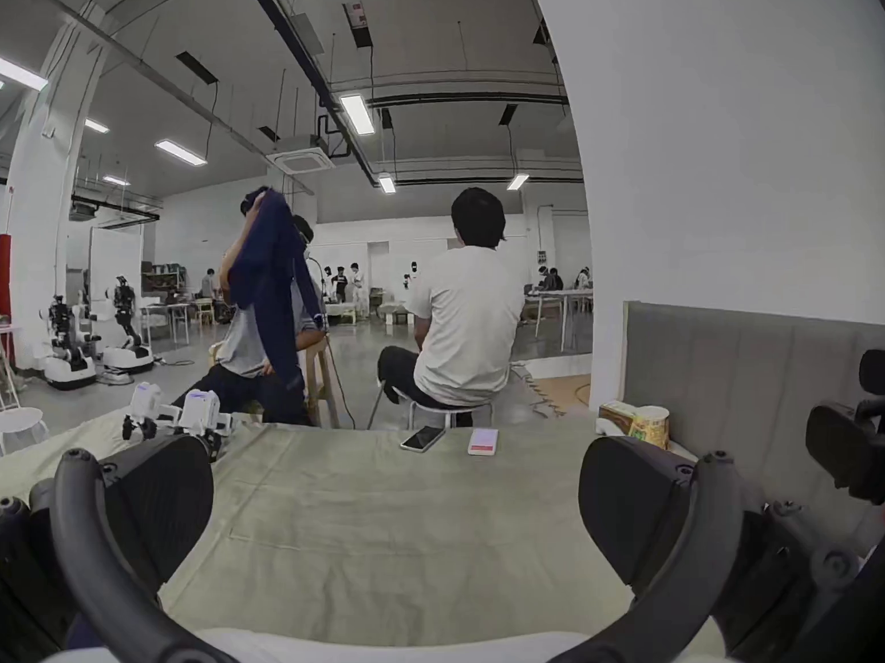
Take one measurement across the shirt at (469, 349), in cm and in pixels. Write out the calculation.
Actual span ~ 58.2 cm
Edges: (457, 249), (477, 404)
Span in pixels = sqrt((477 - 457)**2 + (404 - 249)**2) = 156 px
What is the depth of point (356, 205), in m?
8.948
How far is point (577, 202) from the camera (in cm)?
836.1
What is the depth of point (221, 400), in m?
1.173
